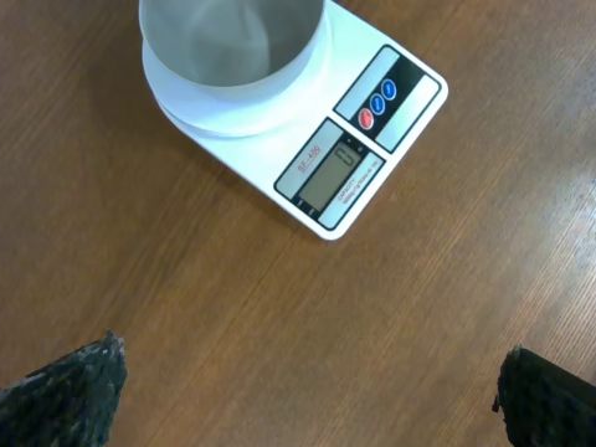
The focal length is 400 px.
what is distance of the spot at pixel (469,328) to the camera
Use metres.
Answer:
around 0.285 metres
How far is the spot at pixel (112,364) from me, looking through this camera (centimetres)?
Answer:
around 9.2 centimetres
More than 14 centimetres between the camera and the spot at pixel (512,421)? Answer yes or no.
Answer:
no
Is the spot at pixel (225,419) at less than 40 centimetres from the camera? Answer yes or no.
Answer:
yes
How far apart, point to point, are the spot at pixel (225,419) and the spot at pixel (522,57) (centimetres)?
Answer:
around 36.2 centimetres
